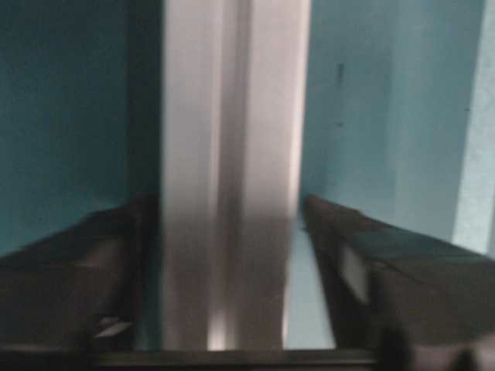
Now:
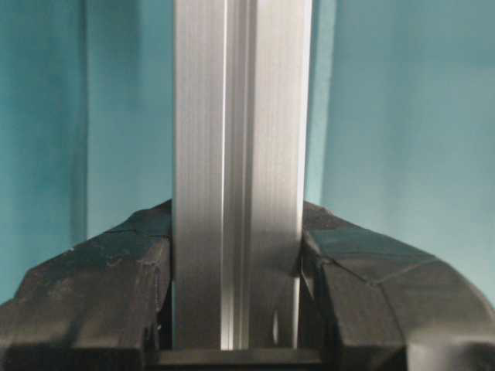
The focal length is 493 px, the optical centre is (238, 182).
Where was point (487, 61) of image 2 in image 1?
out of view
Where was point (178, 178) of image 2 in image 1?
moved
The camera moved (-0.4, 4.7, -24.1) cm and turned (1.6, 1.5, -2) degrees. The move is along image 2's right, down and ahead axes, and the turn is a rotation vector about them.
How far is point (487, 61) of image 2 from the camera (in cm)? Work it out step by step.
In image 1: out of view, so can't triangulate
Estimated depth ≈ 36.2 cm
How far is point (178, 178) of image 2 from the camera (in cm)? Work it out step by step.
In image 1: it moved, so can't triangulate
Estimated depth ≈ 10.9 cm
